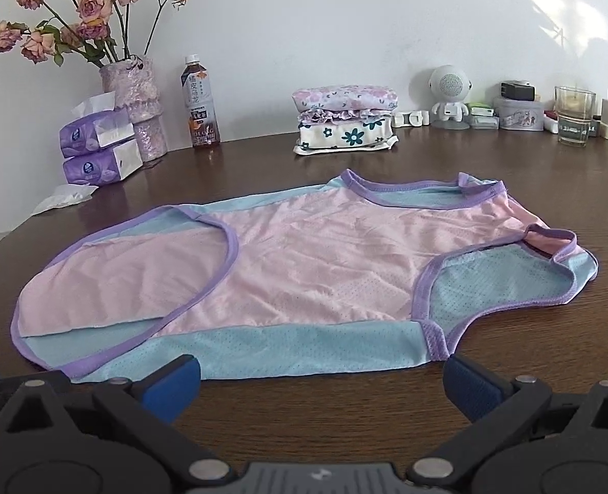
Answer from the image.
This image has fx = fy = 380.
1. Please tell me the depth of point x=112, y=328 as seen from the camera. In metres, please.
0.272
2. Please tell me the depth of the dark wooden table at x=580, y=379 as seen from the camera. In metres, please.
0.167
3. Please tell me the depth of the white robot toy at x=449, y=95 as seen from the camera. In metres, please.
0.699
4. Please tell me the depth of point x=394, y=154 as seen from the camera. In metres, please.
0.580
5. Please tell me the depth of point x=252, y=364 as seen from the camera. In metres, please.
0.222
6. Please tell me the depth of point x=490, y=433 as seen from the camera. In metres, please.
0.061
